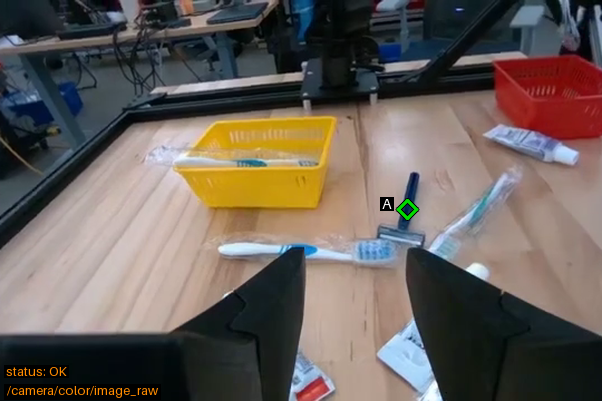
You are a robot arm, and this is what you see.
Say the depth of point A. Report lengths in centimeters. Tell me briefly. It's roughly 34.7cm from the lens.
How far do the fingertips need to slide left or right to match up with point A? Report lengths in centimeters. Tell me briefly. It's 6.8cm to the right.
